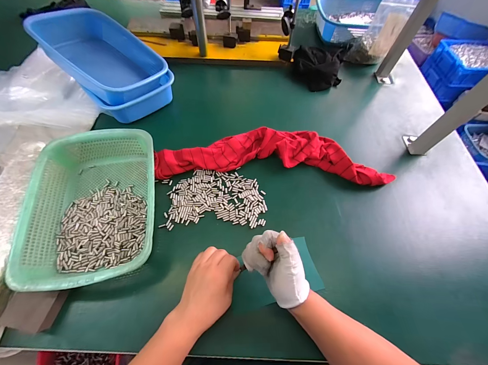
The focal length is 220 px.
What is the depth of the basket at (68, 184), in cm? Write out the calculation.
Opposite edges: (81, 133), (81, 286)
Physical size ≈ 30.1 cm
Apparent size = 286 - 133 = 153 px
Distance from the camera = focal length × physical size / apparent size = 220 × 30.1 / 153 = 43.3 cm
